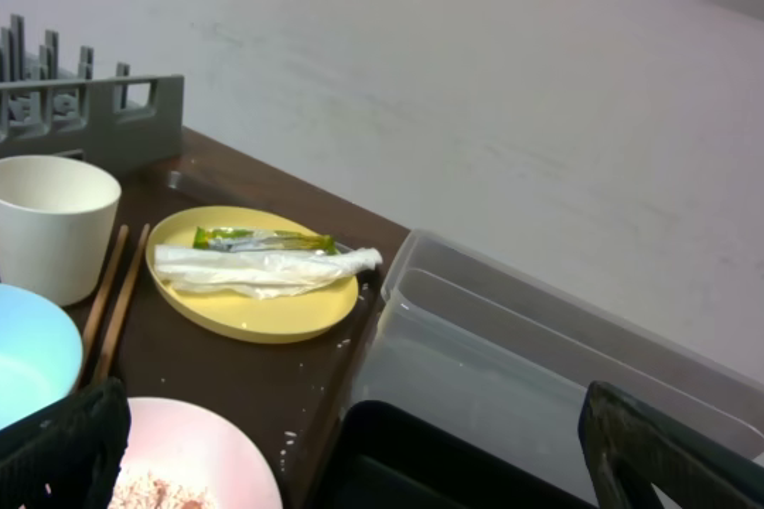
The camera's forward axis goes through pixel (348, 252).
If the camera's axes are x right, y down, z forward, what are the coordinates of the cup relative to the camera, in centimeters?
(-20.1, -3.8, 30.7)
